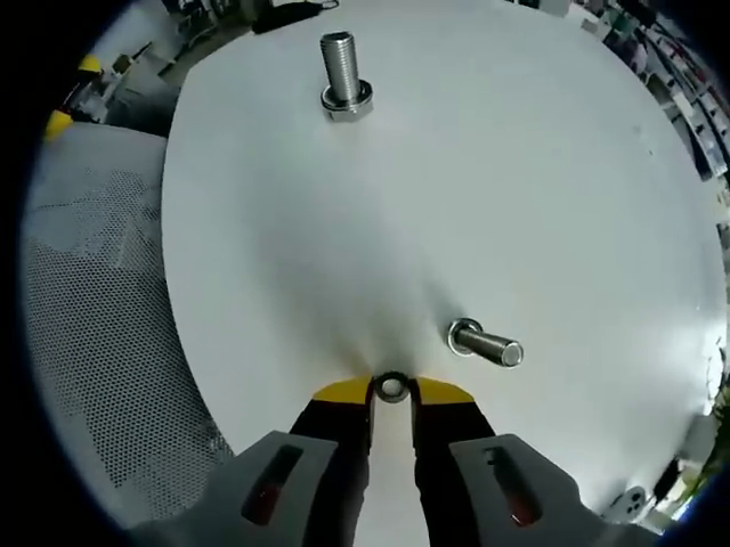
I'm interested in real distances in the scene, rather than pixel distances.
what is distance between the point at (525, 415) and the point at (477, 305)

It's about 8.4 cm.

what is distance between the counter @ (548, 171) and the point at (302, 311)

It's about 19.6 cm.

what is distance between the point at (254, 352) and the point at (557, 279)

It's about 19.5 cm.

